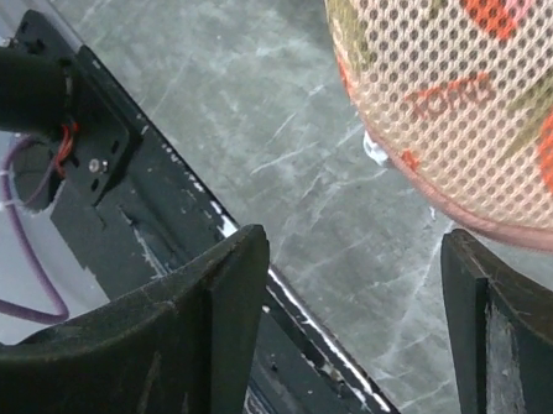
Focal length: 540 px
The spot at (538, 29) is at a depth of 117 mm.
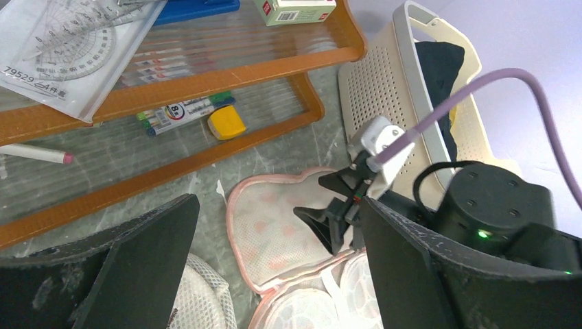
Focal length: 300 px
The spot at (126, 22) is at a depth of 250 mm.
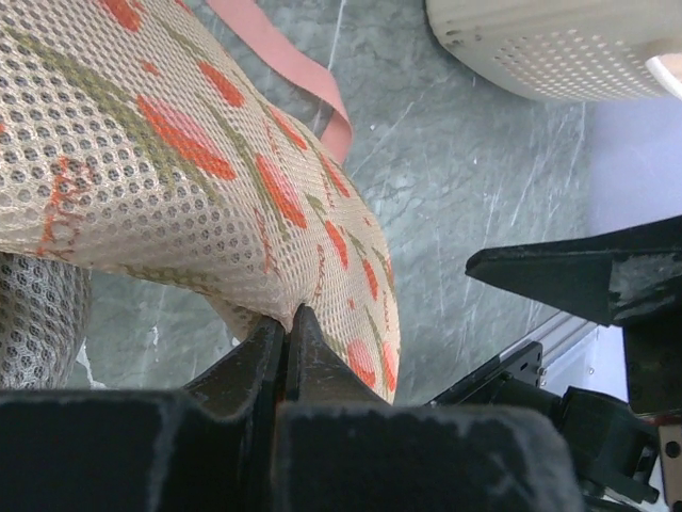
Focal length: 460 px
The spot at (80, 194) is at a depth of 85 mm.
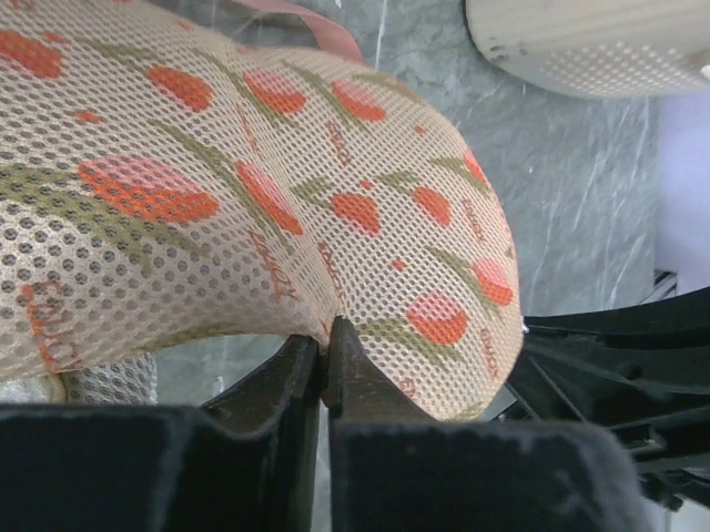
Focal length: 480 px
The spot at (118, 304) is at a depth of 115 mm.
